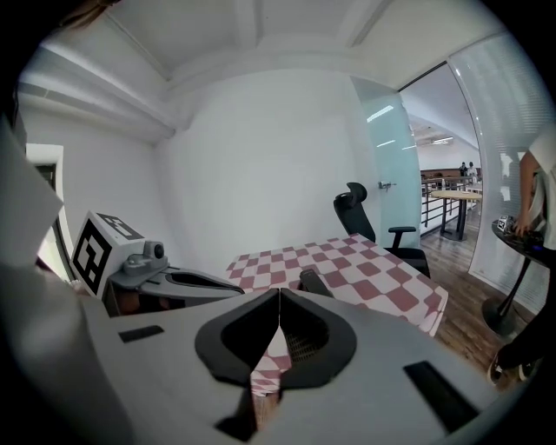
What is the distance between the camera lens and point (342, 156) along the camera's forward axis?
1198 mm

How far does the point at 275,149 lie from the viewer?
1.16 metres

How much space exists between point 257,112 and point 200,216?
121.0 centimetres

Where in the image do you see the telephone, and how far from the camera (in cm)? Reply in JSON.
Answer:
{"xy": [315, 284], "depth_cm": 36.4}

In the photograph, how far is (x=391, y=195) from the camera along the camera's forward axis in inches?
49.62

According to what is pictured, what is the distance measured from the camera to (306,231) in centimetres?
134.2

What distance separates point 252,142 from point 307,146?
1.741 feet

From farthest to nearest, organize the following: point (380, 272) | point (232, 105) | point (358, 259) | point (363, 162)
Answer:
point (363, 162) > point (232, 105) > point (358, 259) > point (380, 272)

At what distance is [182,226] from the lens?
1.27m

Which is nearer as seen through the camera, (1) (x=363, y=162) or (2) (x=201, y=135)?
(2) (x=201, y=135)

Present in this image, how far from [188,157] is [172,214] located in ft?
2.10

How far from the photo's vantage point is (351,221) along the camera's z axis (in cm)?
84.6

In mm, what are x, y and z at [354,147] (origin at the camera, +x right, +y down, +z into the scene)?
(806, -803, 1174)

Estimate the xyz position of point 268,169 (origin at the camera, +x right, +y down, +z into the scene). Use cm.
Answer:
(-10.6, -50.4, 120.0)

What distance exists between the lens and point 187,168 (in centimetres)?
114.0

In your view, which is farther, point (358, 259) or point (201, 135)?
point (201, 135)

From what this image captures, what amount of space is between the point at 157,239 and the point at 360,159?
7.553ft

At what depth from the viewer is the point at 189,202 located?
122.1 cm
